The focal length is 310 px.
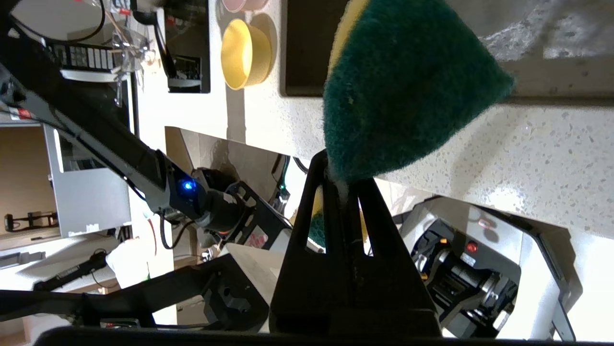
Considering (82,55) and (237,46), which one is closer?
(237,46)

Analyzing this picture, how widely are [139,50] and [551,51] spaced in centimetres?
114.9

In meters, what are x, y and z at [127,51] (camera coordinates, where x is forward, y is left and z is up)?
(1.065, 0.627, 0.430)

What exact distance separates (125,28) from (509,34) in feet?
3.771

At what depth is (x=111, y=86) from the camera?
1.201 meters

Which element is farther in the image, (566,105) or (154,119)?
(154,119)

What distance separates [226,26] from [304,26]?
0.749 ft

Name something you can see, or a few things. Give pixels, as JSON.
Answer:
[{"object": "sponge", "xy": [407, 87]}]

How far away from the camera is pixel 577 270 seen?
944 mm

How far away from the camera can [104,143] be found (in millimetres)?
469

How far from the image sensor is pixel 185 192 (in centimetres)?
57.6

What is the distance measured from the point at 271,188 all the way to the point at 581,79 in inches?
73.97

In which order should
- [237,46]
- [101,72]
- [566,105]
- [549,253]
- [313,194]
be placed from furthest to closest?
[101,72]
[549,253]
[237,46]
[566,105]
[313,194]

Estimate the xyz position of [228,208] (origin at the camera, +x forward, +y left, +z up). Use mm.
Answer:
(665, 170, -72)

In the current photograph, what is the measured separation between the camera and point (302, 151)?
0.519m

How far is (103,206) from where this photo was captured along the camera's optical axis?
163.0cm

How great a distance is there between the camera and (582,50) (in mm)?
398

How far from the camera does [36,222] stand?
93.76 inches
